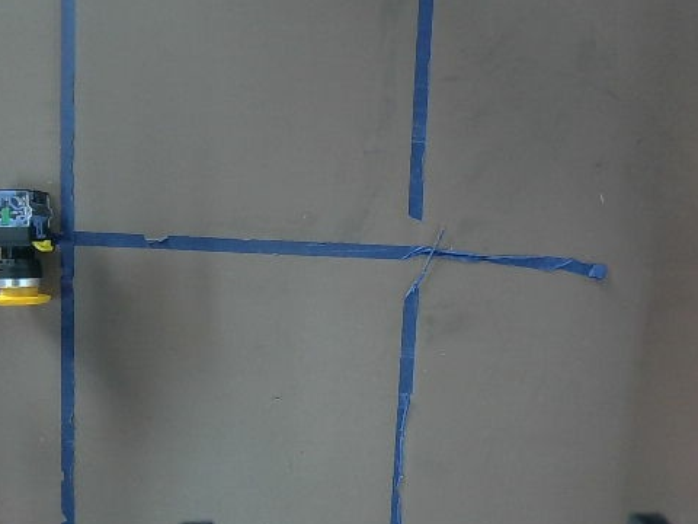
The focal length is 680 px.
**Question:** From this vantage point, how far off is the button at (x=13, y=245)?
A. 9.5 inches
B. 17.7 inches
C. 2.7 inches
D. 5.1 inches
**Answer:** B. 17.7 inches

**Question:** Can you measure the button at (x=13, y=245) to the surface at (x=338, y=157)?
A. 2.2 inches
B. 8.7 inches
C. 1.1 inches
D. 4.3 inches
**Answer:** B. 8.7 inches

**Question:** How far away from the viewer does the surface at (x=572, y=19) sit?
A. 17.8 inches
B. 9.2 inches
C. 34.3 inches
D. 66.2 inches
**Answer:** A. 17.8 inches

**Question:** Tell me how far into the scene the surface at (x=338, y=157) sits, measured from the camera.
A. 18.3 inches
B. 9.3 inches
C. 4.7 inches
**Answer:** A. 18.3 inches

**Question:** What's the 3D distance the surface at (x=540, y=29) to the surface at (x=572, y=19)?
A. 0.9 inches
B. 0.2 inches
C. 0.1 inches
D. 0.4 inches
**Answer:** A. 0.9 inches

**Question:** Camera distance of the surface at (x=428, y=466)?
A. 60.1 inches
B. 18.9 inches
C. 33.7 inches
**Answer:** B. 18.9 inches

